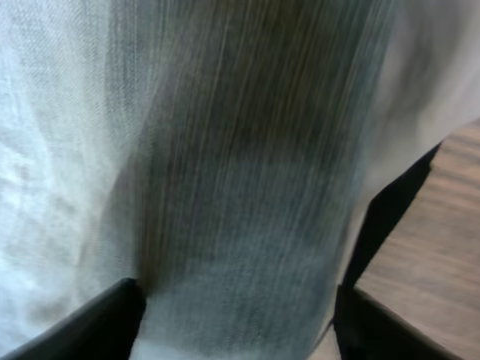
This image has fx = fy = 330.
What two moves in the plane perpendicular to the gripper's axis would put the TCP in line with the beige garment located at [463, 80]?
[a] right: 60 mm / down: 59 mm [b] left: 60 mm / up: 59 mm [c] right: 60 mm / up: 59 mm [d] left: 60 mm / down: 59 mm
c
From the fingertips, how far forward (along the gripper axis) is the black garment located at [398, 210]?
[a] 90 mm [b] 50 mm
b
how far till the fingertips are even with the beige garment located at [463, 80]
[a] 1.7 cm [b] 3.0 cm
a
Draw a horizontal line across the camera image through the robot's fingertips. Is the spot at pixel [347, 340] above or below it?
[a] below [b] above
a
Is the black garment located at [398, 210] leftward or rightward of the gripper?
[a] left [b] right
b
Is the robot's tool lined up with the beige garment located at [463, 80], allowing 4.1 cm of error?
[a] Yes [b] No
b
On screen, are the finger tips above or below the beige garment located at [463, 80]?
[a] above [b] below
b
